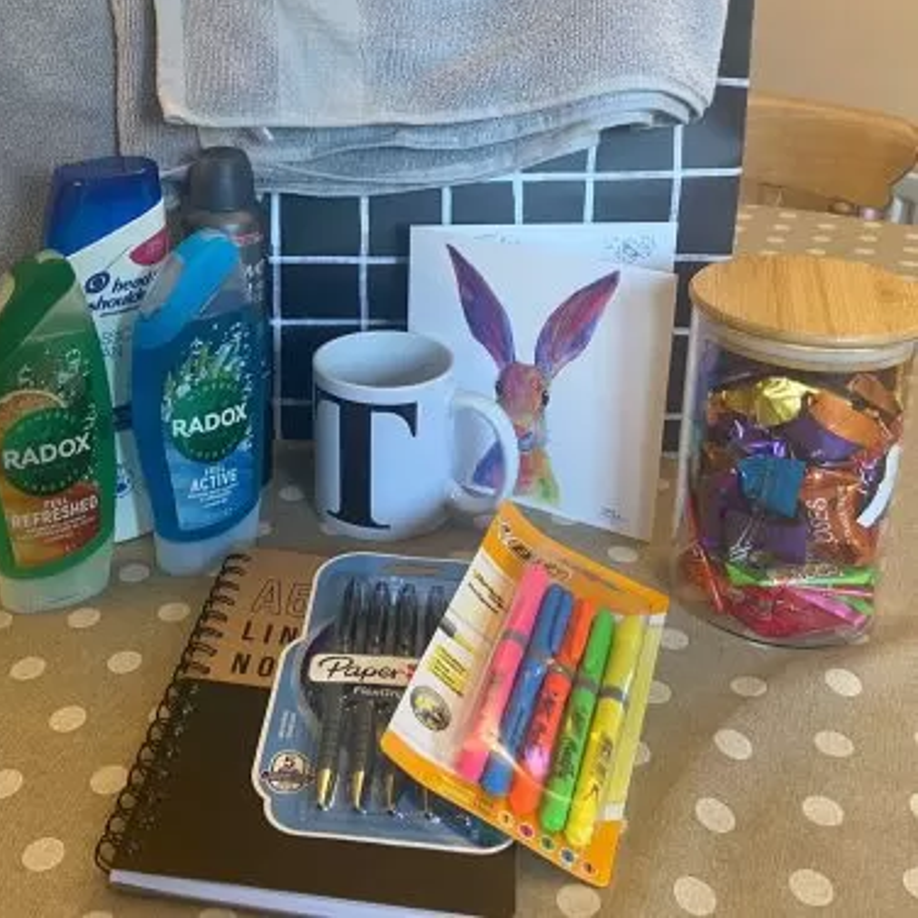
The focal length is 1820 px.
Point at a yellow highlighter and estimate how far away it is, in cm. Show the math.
Pixel: (604, 731)
Edge pixels: (574, 845), (633, 616)
Size in the image = √((633 − 574)² + (845 − 616)²) = 236 px
Real size ≈ 12.0 cm
Depth = focal length × real size / size in the image = 1820 × 12.0 / 236 = 92.5 cm
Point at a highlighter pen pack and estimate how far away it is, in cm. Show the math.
Pixel: (533, 694)
Edge pixels: (533, 850), (538, 533)
Size in the image = √((538 − 533)² + (850 − 533)²) = 317 px
Real size ≈ 16.3 cm
Depth = focal length × real size / size in the image = 1820 × 16.3 / 317 = 93.6 cm
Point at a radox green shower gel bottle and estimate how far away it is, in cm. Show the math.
Pixel: (40, 438)
Edge pixels: (28, 260), (52, 606)
Size in the image = √((52 − 28)² + (606 − 260)²) = 347 px
Real size ≈ 19.4 cm
Depth = focal length × real size / size in the image = 1820 × 19.4 / 347 = 101.8 cm
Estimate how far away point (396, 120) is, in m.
1.09
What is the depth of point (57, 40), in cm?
111.3
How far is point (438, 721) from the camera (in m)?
0.92
